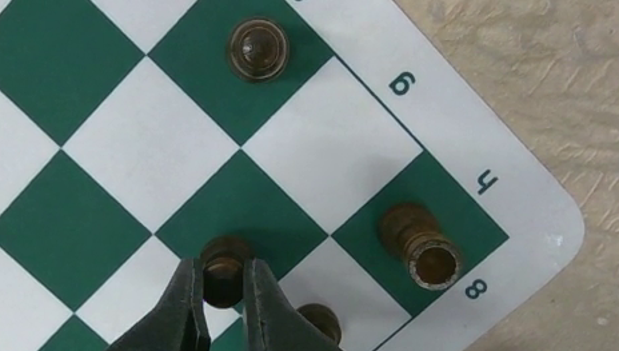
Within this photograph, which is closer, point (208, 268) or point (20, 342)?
point (208, 268)

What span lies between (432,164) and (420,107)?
0.055 feet

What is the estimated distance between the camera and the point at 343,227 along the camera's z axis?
0.569ft

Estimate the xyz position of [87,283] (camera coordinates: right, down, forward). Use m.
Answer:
(-0.068, 0.033, 0.169)

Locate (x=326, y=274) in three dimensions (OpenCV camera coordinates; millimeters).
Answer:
(5, 30, 176)

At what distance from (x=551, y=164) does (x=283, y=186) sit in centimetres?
7.7

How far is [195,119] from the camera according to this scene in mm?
164

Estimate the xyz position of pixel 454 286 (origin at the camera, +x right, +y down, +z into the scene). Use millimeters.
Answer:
(43, 34, 180)

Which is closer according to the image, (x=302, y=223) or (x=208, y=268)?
(x=208, y=268)

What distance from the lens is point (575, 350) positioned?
0.620 ft

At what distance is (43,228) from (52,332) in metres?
0.03

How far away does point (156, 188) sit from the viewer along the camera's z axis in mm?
166

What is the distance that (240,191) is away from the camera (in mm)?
169

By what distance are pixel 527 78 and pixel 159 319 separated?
0.12 meters

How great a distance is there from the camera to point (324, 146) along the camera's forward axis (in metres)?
0.17

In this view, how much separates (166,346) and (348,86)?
10.1cm

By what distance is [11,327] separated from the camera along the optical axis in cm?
17.0

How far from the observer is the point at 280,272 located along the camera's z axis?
0.572ft

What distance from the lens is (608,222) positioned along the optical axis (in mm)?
182

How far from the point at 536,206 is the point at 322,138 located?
0.216ft

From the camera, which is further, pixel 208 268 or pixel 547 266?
pixel 547 266
